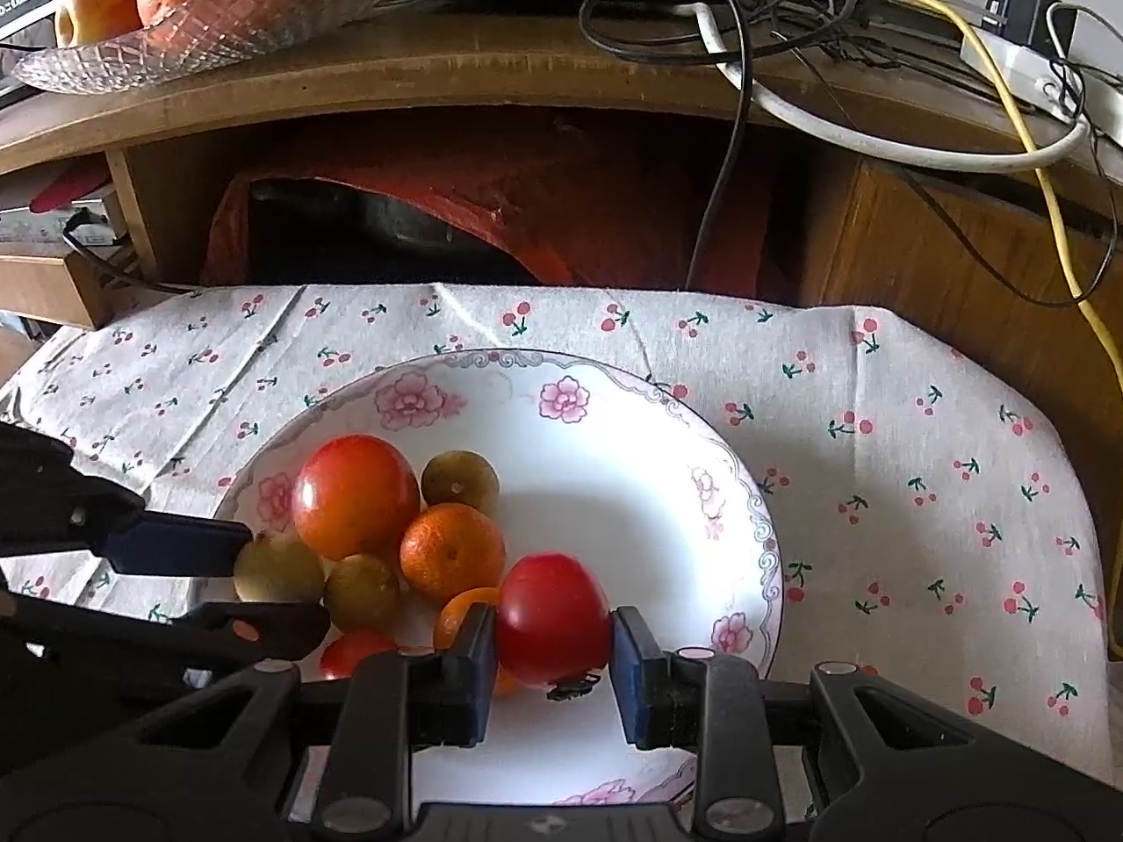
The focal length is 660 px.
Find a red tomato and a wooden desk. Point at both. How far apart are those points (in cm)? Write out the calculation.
Red tomato: at (553, 620), depth ≈ 13.6 cm
Wooden desk: at (543, 80), depth ≈ 22.6 cm
Offset across the image ≈ 18.6 cm
Depth offset = 22.6 - 13.6 = 9.0 cm
Straight-line distance = √(offset across the image² + depth offset²) = √(18.6² + 9.0²) = 20.7 cm
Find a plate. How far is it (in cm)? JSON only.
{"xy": [753, 510], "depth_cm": 19.4}
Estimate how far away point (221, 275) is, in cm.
37.4
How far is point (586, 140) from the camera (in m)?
0.352
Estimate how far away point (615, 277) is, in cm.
35.1
